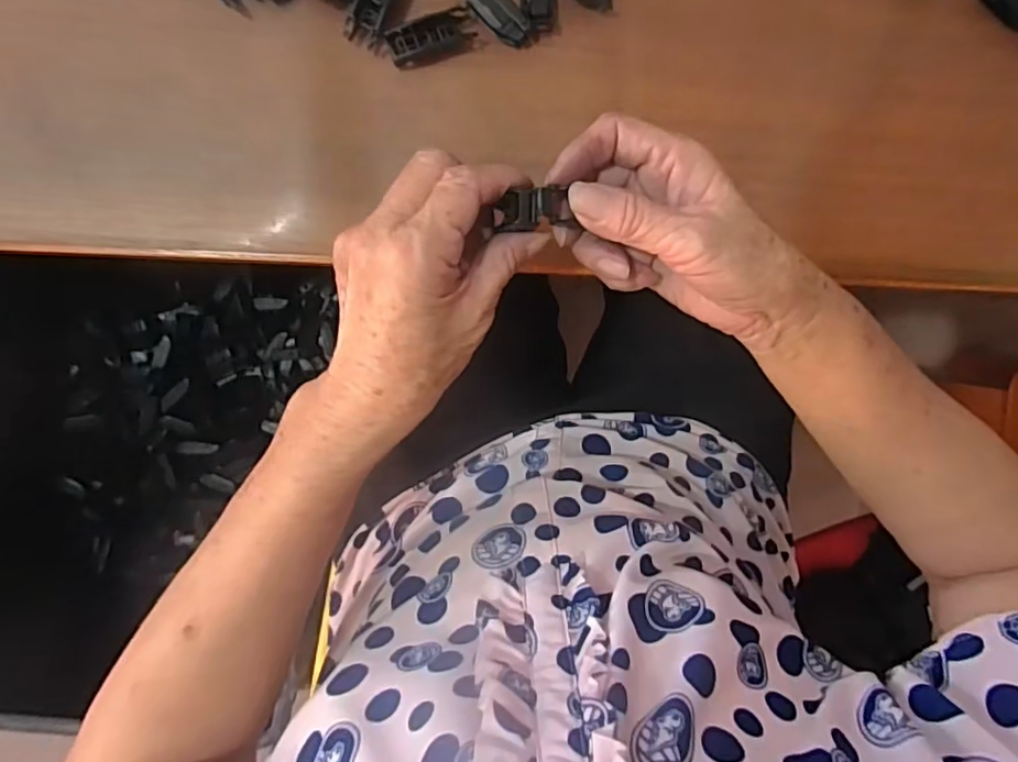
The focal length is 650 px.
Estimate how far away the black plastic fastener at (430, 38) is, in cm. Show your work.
Edge pixels: (387, 53), (476, 24)
True size ≈ 5.2 cm
Size in the image = √((476 − 387)² + (53 − 24)²) = 94 px
Depth = focal length × true size ÷ size in the image = 650 × 5.2 ÷ 94 = 36.0 cm
